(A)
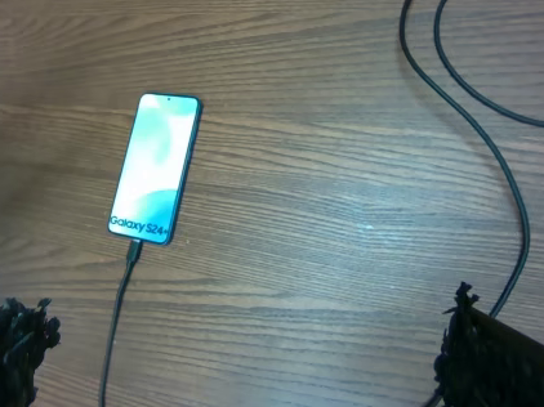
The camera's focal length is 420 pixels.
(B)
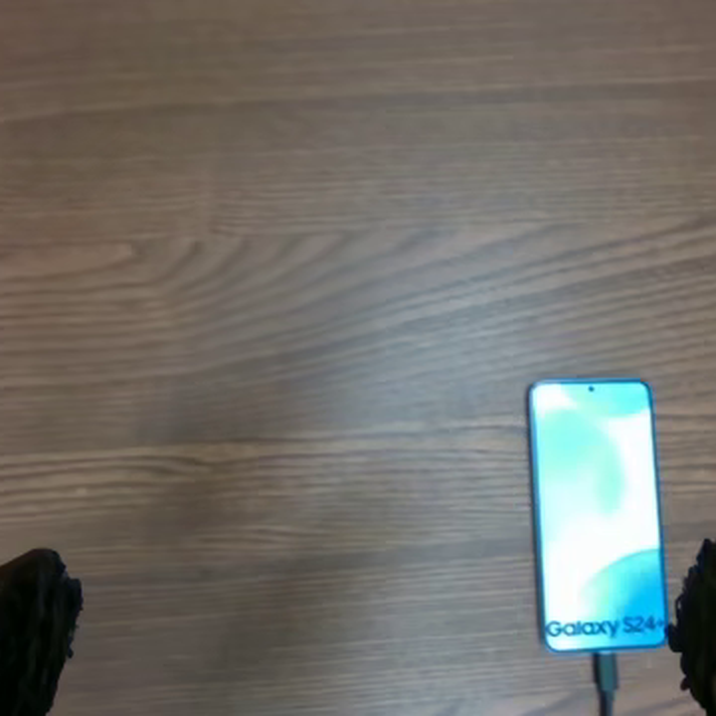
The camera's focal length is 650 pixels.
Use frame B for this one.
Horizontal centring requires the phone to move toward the left.
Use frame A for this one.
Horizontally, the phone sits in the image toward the left.
